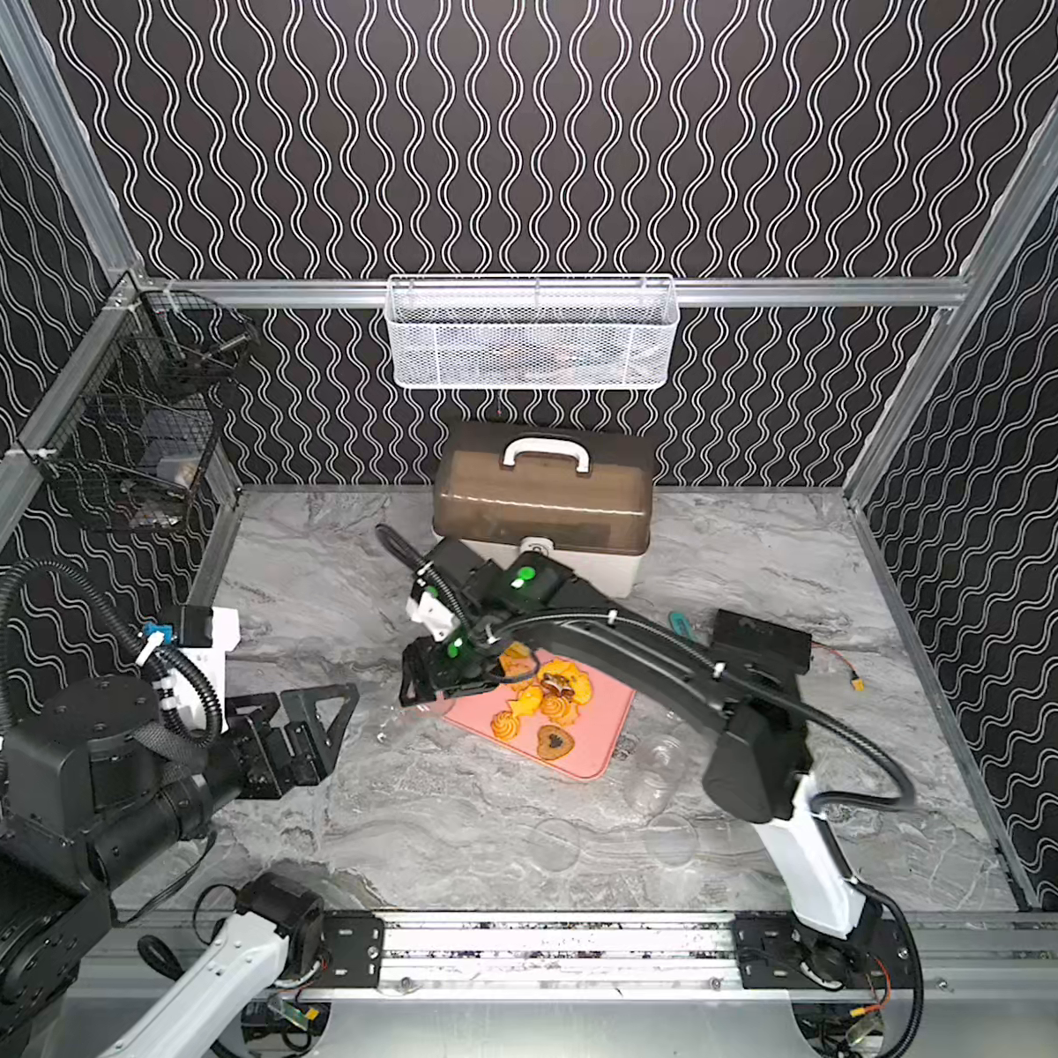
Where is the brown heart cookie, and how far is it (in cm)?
(551, 741), 90.9 cm
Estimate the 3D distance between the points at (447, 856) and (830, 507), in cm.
89.8
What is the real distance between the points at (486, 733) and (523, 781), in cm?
8.2
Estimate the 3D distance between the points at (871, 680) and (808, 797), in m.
0.48
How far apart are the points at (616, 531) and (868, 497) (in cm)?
56.3
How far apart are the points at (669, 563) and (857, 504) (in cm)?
44.1
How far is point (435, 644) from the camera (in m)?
0.73
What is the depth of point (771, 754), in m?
0.51
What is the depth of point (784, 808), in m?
0.54
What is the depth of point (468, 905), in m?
0.79
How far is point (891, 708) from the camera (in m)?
0.95
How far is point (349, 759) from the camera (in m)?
0.91
